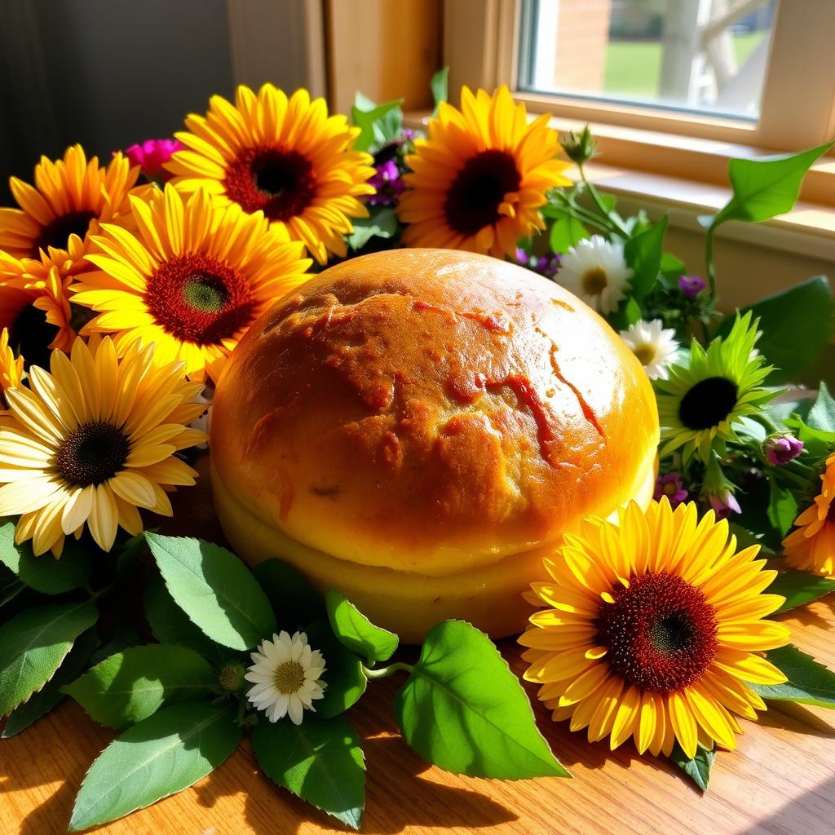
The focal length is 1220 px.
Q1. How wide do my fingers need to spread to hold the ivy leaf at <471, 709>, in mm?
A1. Looks like 61 mm.

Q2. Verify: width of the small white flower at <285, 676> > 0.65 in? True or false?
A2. True.

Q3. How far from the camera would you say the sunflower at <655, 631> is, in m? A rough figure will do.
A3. Estimated at 0.48 m.

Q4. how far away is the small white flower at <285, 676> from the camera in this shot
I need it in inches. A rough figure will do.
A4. 19 in or so.

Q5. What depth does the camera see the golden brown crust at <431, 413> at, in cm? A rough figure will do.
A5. The camera is 48 cm from the golden brown crust at <431, 413>.

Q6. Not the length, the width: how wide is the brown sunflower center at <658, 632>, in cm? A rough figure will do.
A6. I'd estimate 5 cm.

